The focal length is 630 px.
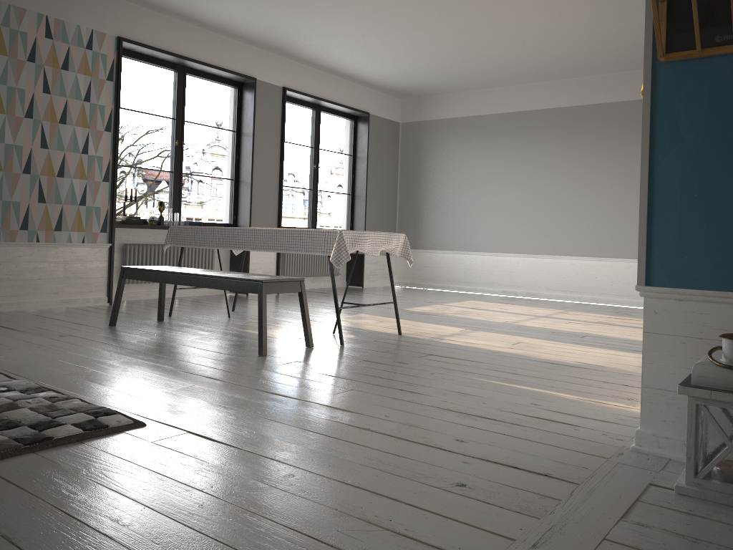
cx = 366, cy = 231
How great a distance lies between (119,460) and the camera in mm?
2011

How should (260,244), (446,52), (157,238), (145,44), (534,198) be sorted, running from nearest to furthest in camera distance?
(260,244)
(145,44)
(157,238)
(446,52)
(534,198)

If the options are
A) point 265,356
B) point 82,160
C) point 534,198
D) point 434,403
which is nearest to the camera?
point 434,403

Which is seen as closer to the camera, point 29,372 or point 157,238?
point 29,372

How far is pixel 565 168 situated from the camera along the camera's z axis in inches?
338

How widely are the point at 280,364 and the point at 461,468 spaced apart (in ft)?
5.76

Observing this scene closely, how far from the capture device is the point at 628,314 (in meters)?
6.98

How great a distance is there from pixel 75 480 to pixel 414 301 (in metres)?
5.94

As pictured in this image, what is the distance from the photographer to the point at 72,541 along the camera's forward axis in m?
1.48

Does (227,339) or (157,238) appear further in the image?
(157,238)

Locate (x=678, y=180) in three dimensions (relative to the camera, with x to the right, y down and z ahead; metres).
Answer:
(1.10, -0.18, 2.24)

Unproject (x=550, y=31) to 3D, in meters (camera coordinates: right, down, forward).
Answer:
(1.95, -2.12, 6.73)

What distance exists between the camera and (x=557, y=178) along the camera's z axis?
864 cm

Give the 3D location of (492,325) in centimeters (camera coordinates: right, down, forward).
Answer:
(113, 84, 565)

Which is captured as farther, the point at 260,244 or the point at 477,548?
the point at 260,244

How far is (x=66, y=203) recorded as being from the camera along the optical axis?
19.1 ft

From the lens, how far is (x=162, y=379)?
3127 millimetres

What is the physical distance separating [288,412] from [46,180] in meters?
4.16

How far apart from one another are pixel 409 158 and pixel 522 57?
2847 millimetres

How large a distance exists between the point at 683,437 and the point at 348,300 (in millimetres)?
5434

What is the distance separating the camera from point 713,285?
2168mm

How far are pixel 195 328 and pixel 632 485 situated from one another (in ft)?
11.8

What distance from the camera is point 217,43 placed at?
284 inches
